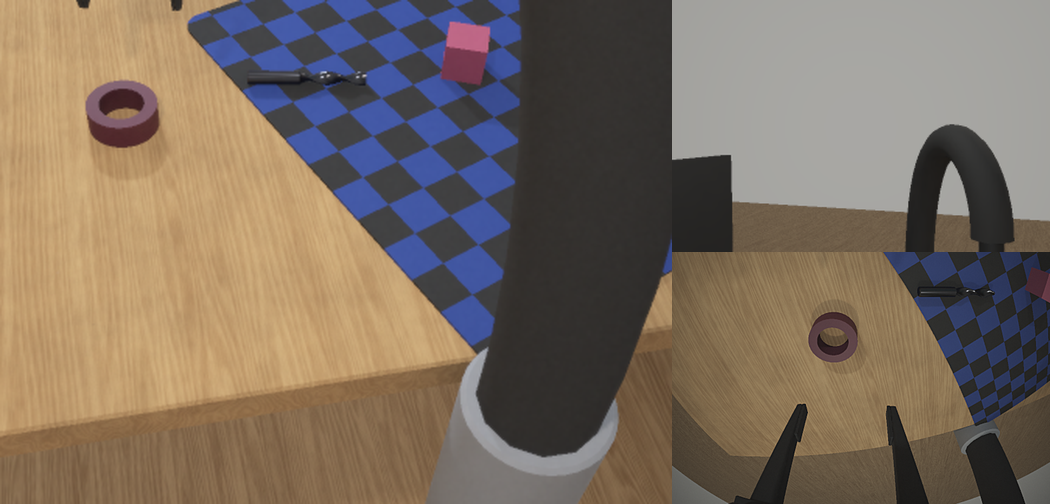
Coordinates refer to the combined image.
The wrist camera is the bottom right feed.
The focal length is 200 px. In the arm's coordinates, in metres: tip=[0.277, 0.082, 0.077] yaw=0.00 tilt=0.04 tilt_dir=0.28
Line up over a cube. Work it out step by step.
Cube: pixel (1043, 285)
Spot straight below the gripper: (848, 344)
Gap right in the picture: about 0.220 m
Gap up in the picture: about 0.085 m
Picture right, in the arm's axes = (cos(yaw), sin(yaw)) = (cos(0.00), sin(0.00)) = (1.000, 0.000)
Picture up, in the arm's axes = (-sin(yaw), cos(yaw)) = (0.000, 1.000)
Move = gap right * picture right + gap up * picture up = 0.220 * (1.000, 0.000) + 0.085 * (0.000, 1.000) = (0.220, 0.085) m
Goal = tip + move = (0.277, 0.082) + (0.220, 0.085) = (0.497, 0.167) m
Distance to move = sqrt(0.220^2 + 0.085^2) = 0.236 m
Lined up to begin with (within 0.02 m)? 0.236 >= 0.02, so no
